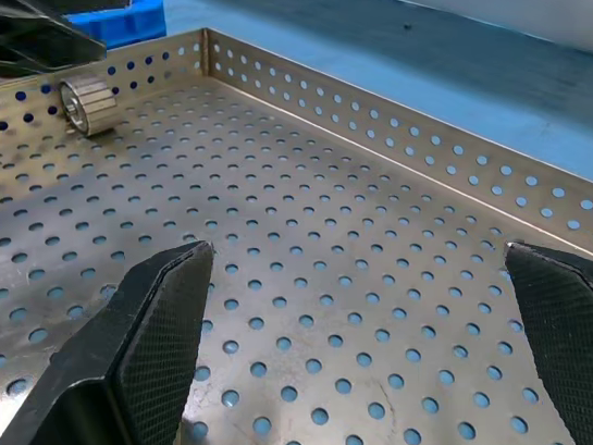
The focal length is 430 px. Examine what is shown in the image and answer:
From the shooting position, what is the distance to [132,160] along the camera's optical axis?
26.1 centimetres

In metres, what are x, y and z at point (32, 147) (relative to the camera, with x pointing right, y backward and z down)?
(-0.160, -0.262, -0.046)

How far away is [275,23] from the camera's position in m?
0.483

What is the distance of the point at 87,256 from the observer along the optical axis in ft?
0.659

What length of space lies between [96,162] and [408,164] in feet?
0.637

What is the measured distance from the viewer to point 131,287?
0.234 ft

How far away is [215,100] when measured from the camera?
12.98 inches

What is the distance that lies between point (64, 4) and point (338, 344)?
17.9 centimetres

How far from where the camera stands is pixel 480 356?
7.04 inches

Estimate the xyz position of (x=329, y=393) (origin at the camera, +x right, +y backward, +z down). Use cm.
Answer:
(1.2, -16.2, 6.4)

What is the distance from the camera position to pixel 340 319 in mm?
187

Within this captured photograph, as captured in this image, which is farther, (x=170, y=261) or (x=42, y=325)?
(x=42, y=325)

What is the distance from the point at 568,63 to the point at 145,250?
1.640 feet

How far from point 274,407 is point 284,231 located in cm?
9.3

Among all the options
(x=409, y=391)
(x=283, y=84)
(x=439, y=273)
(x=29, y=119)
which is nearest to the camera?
(x=409, y=391)

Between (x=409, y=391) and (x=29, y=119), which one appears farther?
(x=29, y=119)

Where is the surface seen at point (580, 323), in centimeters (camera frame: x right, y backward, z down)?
(4.9, -7.3, 1.8)

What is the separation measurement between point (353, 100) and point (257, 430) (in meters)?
0.212

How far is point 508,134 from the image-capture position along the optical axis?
0.331 metres

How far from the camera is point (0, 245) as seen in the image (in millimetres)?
202

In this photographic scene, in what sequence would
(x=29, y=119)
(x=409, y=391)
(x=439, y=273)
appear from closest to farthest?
(x=409, y=391) → (x=439, y=273) → (x=29, y=119)

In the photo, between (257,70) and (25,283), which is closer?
(25,283)
